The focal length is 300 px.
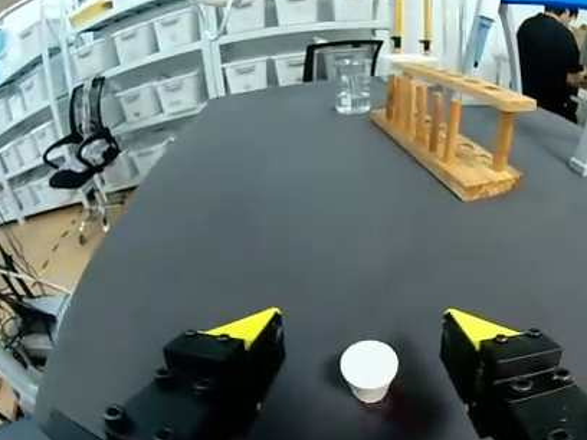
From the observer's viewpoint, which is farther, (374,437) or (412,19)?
(412,19)

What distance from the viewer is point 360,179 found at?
0.271m

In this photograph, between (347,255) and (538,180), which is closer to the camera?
(347,255)

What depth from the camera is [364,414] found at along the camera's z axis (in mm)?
106

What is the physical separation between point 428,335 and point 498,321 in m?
0.039

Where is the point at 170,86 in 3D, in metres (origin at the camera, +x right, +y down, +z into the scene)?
(-0.825, -0.810, 1.696)

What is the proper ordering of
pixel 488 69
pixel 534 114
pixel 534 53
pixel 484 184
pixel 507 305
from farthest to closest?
pixel 488 69 > pixel 534 53 > pixel 534 114 > pixel 484 184 > pixel 507 305

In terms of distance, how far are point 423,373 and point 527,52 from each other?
6.022 ft

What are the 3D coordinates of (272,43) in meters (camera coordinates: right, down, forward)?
(-0.217, -1.286, 1.988)

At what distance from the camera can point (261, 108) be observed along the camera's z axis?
1.838 feet

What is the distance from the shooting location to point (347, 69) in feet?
1.341

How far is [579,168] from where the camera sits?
0.701ft

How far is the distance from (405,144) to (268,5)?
1.867 metres

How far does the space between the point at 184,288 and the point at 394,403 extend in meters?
0.143

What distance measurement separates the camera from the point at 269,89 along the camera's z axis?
0.731m

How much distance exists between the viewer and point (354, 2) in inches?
59.05

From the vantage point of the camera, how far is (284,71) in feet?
5.646

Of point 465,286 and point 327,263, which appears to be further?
point 327,263

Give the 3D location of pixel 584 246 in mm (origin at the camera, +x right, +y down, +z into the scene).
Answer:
(202, 23, 140)

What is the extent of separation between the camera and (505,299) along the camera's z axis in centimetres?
13.2

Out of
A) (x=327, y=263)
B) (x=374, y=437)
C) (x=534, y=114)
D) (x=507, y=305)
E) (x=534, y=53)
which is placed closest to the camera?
(x=374, y=437)

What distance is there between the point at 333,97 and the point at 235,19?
1459 mm

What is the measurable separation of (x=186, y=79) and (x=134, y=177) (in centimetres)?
86.4
